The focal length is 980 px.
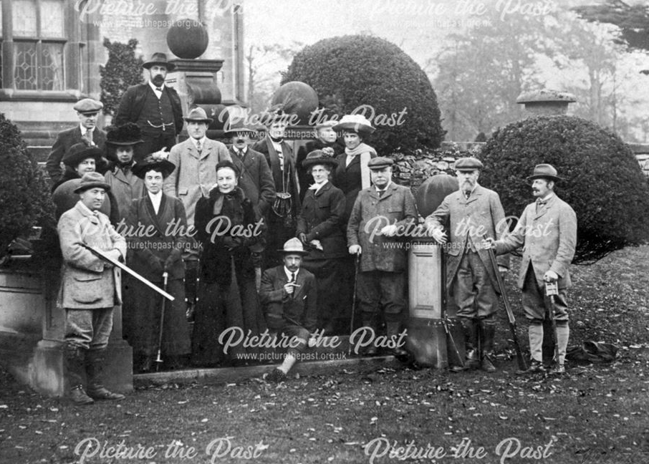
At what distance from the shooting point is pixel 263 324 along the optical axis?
365 inches

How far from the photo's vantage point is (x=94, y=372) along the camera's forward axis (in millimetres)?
7945

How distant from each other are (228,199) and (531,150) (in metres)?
3.64

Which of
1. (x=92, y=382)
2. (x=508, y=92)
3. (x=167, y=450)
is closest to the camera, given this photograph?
(x=167, y=450)

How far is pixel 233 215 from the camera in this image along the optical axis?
8.97m

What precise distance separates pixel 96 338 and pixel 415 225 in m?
3.39

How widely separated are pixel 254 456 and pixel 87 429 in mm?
1363

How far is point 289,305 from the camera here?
30.0 feet

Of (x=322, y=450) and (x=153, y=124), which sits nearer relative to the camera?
(x=322, y=450)

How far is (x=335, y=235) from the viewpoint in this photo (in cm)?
983

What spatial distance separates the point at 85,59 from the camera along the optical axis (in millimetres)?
18974

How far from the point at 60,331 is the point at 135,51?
12334 millimetres

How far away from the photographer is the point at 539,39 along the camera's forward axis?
28.7 meters

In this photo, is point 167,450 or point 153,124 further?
point 153,124

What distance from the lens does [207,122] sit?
32.8ft

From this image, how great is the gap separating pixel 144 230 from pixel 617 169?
5257 millimetres

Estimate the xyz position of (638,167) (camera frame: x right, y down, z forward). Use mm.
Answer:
(3533, -729, 11092)

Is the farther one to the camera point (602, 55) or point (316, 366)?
point (602, 55)

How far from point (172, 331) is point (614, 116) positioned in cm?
2214

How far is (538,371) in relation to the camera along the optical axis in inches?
359

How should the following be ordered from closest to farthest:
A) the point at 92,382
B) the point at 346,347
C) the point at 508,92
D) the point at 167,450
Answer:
1. the point at 167,450
2. the point at 92,382
3. the point at 346,347
4. the point at 508,92

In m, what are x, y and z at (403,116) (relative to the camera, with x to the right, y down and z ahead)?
(1.13, -1.66, 14.09)

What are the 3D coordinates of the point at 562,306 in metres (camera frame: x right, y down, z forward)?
(2.24, 0.70, 9.27)
